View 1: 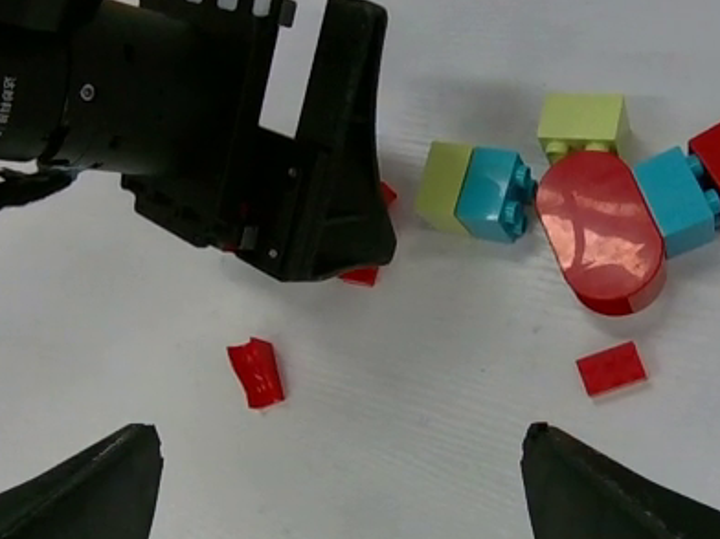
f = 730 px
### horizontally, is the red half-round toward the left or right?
right

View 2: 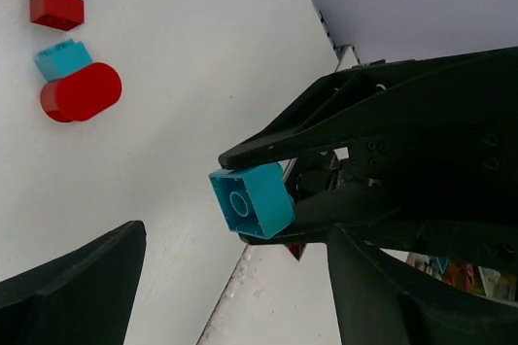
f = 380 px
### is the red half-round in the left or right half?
left

